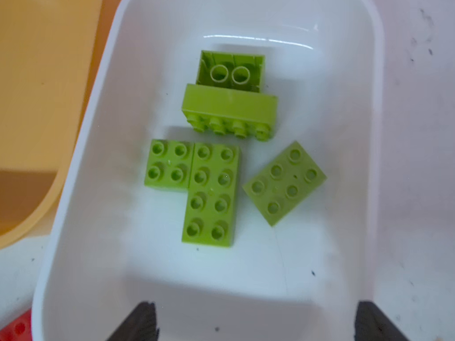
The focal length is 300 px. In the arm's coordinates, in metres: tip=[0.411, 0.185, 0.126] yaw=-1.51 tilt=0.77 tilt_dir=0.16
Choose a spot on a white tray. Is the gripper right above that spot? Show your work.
White tray: pixel (257, 303)
Where the gripper would land: (263, 279)
Gap right in the picture ≈ -0.004 m
Gap up in the picture ≈ -0.015 m
Picture right, in the arm's axes = (cos(yaw), sin(yaw)) = (cos(-1.51), sin(-1.51)) = (0.061, -0.998)
Picture up, in the arm's axes = (-sin(yaw), cos(yaw)) = (0.998, 0.061)
Move = gap right × picture right + gap up × picture up = -0.004 × (0.061, -0.998) + (-0.015) × (0.998, 0.061) = (-0.015, 0.003) m
Target = tip + move = (0.411, 0.185) + (-0.015, 0.003) = (0.396, 0.188) m
Distance to move = √((-0.015)² + 0.003²) = 0.015 m
Lined up (within 0.02 m)? 0.015 < 0.02, so yes
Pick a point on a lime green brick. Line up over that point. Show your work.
Lime green brick: pixel (234, 111)
Where the gripper would land: (263, 279)
Gap right in the picture ≈ -0.016 m
Gap up in the picture ≈ 0.100 m
Picture right, in the arm's axes = (cos(yaw), sin(yaw)) = (cos(-1.51), sin(-1.51)) = (0.061, -0.998)
Picture up, in the arm's axes = (-sin(yaw), cos(yaw)) = (0.998, 0.061)
Move = gap right × picture right + gap up × picture up = -0.016 × (0.061, -0.998) + 0.100 × (0.998, 0.061) = (0.099, 0.022) m
Target = tip + move = (0.411, 0.185) + (0.099, 0.022) = (0.510, 0.207) m
Distance to move = √(0.099² + 0.022²) = 0.101 m
Lined up to begin with (within 0.02 m)? 0.101 ≥ 0.02, so no
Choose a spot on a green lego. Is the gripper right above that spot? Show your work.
Green lego: pixel (290, 178)
Where the gripper would land: (263, 279)
Gap right in the picture ≈ 0.020 m
Gap up in the picture ≈ 0.060 m
Picture right, in the arm's axes = (cos(yaw), sin(yaw)) = (cos(-1.51), sin(-1.51)) = (0.061, -0.998)
Picture up, in the arm's axes = (-sin(yaw), cos(yaw)) = (0.998, 0.061)
Move = gap right × picture right + gap up × picture up = 0.020 × (0.061, -0.998) + 0.060 × (0.998, 0.061) = (0.061, -0.016) m
Target = tip + move = (0.411, 0.185) + (0.061, -0.016) = (0.472, 0.169) m
Distance to move = √(0.061² + (-0.016)²) = 0.063 m
Lined up (within 0.02 m)? 0.063 ≥ 0.02, so no
